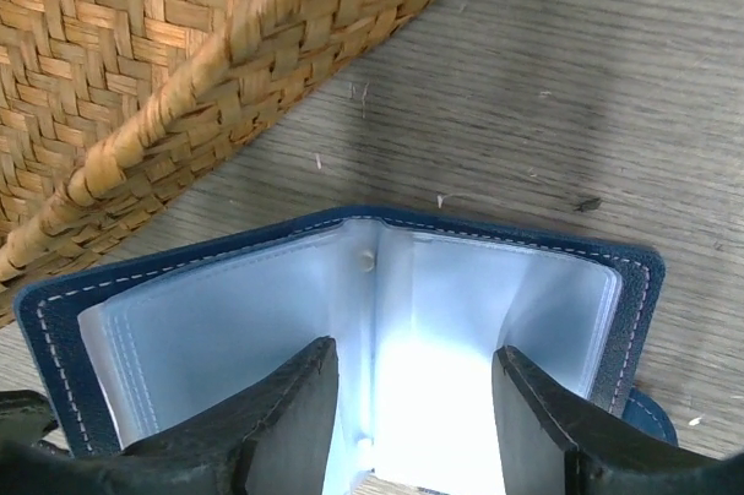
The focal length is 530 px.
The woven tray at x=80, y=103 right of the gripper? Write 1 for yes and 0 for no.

0

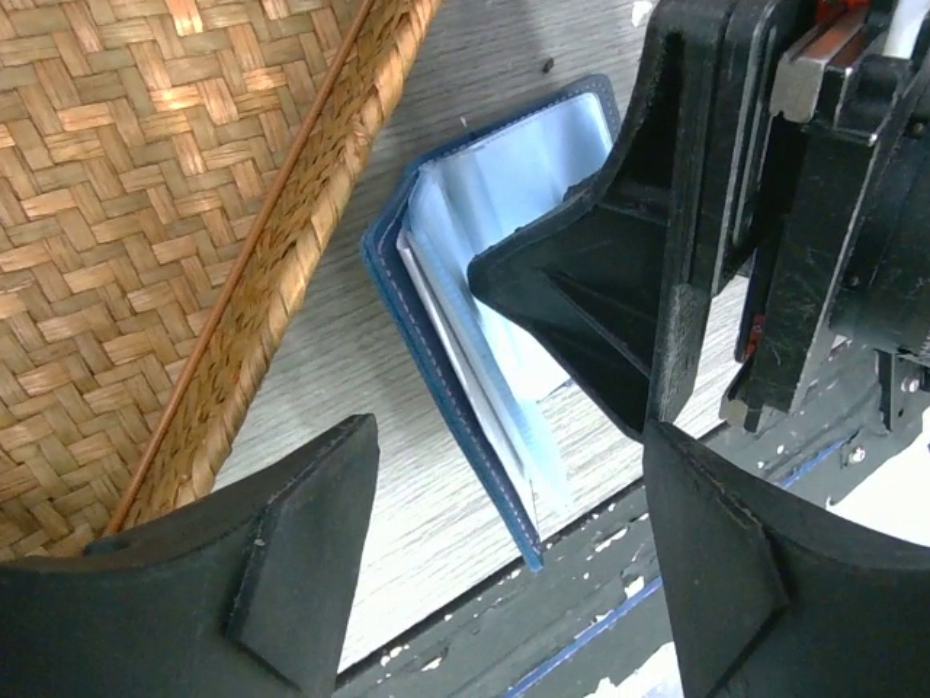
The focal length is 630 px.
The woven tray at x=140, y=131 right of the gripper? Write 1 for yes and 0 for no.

0

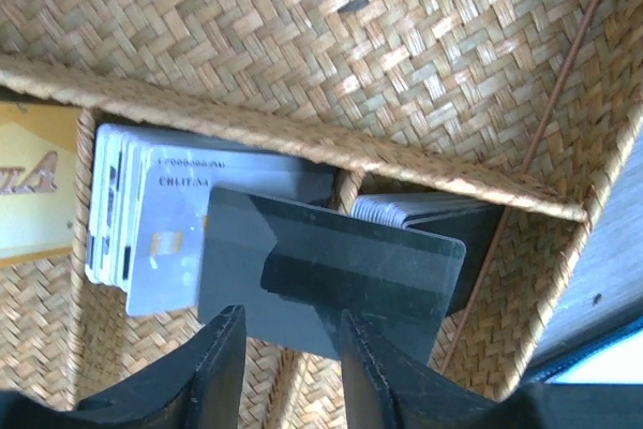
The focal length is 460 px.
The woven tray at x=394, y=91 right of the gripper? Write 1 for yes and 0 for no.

1

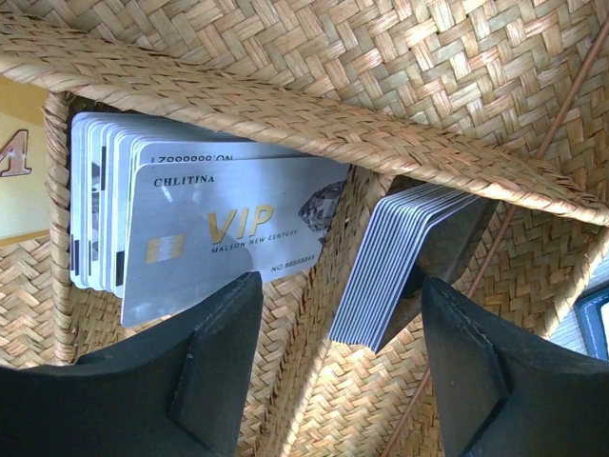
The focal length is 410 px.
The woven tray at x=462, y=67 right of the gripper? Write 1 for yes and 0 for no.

1

